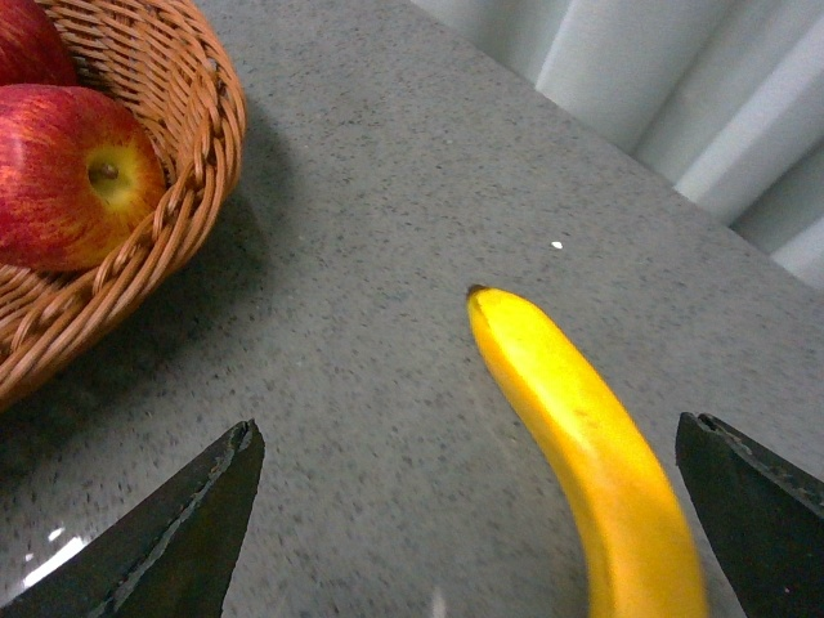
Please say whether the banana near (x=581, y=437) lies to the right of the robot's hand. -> yep
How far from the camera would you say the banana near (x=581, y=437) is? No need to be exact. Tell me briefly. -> About 199 millimeters.
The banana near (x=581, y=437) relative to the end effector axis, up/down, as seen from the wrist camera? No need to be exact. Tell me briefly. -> Offset is 71 millimeters down.
